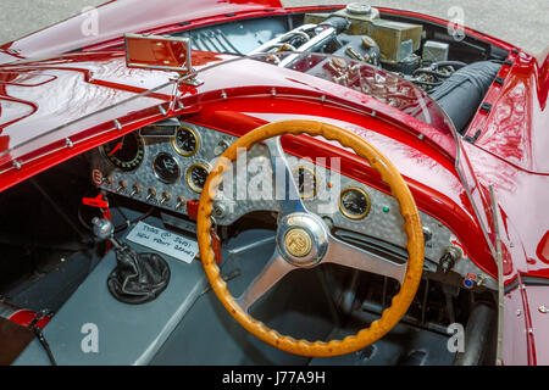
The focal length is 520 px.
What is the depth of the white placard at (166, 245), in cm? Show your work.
Opposite edges: (130, 230), (198, 255)
True span ≈ 28.3 cm
Span in the image = √((198 - 130)² + (255 - 230)²) = 72 px
Depth = focal length · true span / span in the image = 520 · 28.3 / 72 = 204.4 cm
